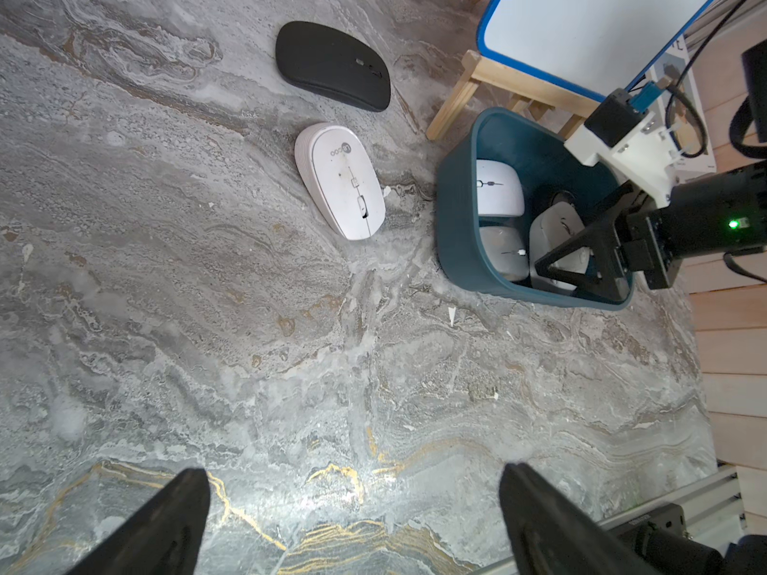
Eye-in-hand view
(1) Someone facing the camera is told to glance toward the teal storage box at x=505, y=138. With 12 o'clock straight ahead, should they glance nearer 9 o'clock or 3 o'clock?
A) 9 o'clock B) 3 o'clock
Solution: A) 9 o'clock
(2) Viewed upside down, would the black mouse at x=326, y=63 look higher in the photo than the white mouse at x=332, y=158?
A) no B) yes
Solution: A) no
